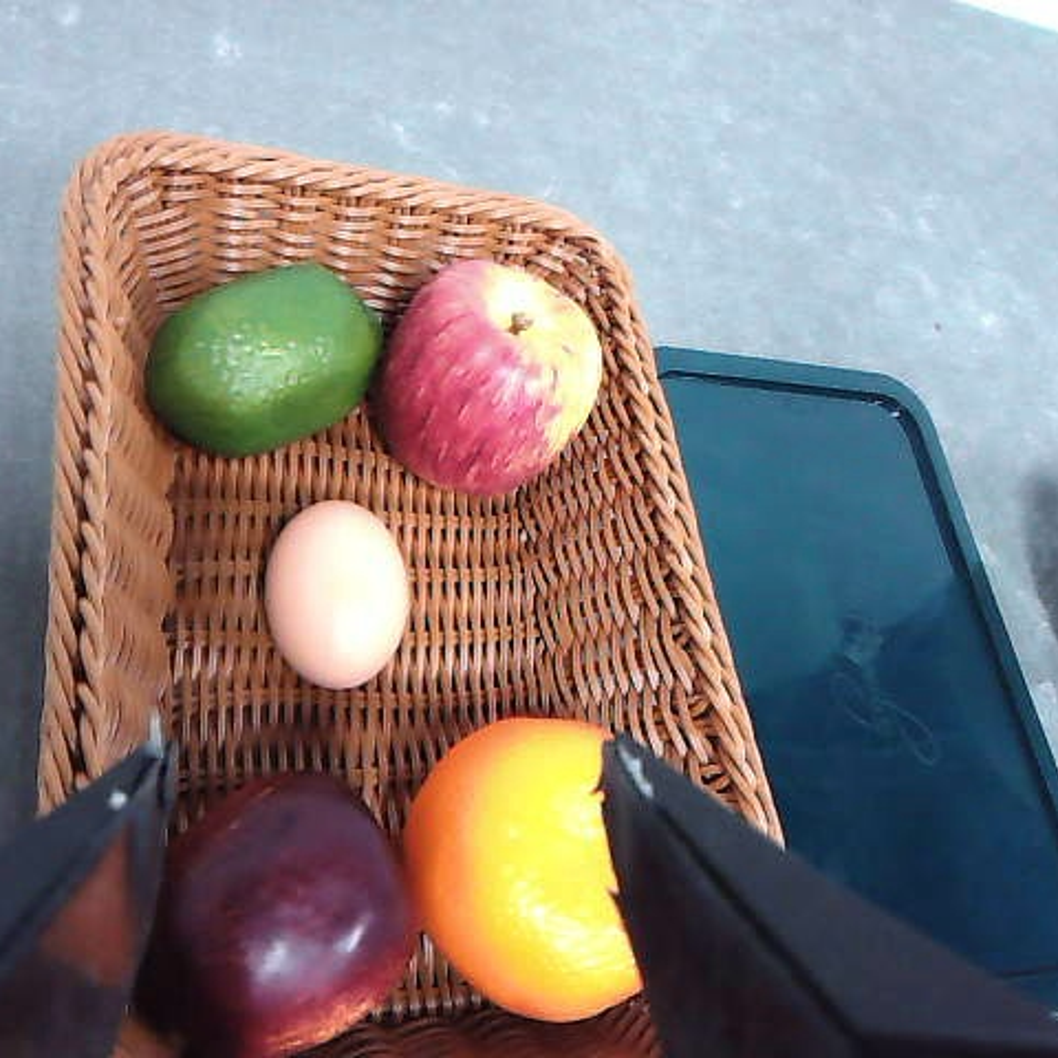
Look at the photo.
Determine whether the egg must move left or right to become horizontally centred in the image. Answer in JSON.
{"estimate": "right"}
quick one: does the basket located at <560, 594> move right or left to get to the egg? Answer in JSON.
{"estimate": "left"}
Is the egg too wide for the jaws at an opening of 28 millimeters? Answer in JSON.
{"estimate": true}
